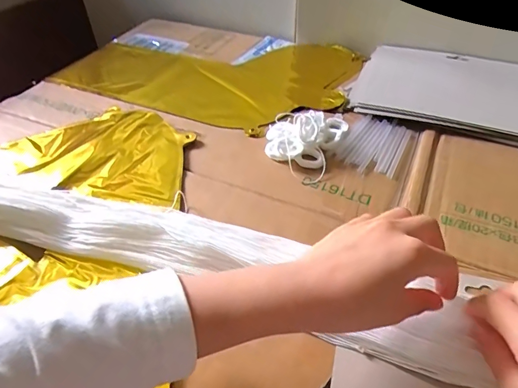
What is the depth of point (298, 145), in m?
0.381
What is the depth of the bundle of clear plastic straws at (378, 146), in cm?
41.1
